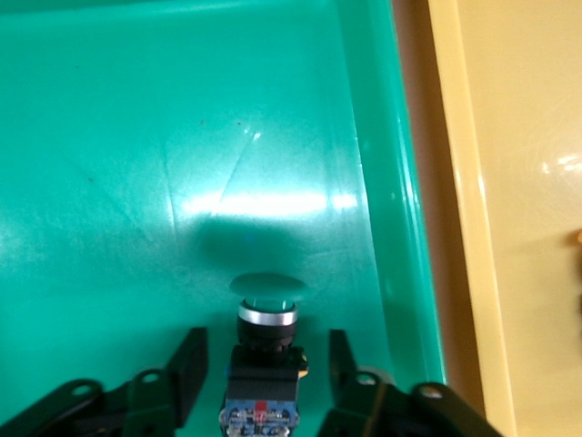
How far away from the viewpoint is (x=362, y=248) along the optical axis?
7.77 inches

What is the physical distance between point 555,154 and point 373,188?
0.115 metres

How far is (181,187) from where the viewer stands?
190 mm

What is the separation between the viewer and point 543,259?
0.677 ft

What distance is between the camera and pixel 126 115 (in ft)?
0.619

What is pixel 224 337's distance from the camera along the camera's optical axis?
0.191m

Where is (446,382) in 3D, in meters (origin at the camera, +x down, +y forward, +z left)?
(0.084, 0.180, -0.079)

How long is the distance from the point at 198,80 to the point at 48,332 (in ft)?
0.512

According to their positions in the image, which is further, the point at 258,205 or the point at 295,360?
the point at 258,205

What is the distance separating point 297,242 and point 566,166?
0.167m

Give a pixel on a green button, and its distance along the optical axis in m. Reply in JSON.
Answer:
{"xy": [266, 351], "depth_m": 0.168}

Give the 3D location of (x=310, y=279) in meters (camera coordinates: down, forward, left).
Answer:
(0.033, 0.195, -0.010)

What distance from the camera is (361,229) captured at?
19.8 cm

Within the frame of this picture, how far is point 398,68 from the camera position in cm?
17.8

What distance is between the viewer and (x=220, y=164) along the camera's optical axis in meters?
0.192

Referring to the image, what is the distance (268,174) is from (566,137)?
0.588 feet
